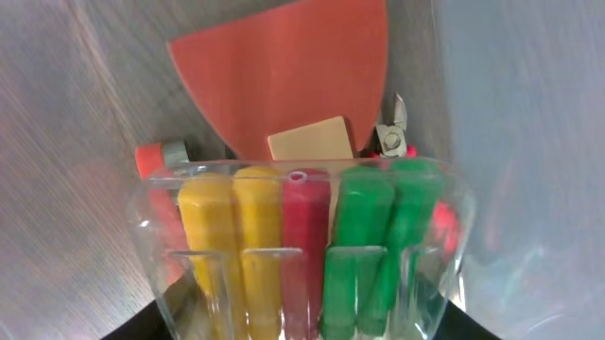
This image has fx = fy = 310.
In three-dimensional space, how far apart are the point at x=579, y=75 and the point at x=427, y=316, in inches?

7.4 inches

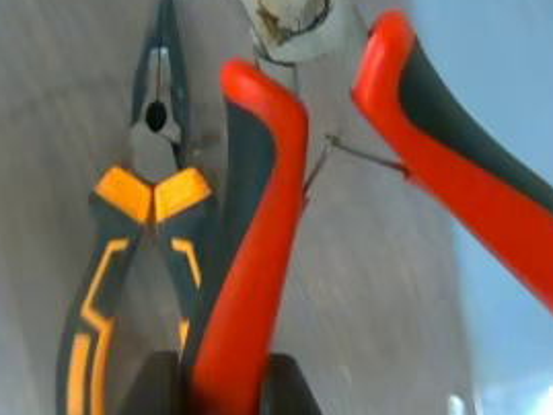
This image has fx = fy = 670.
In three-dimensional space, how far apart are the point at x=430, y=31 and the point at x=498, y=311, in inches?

4.3 inches

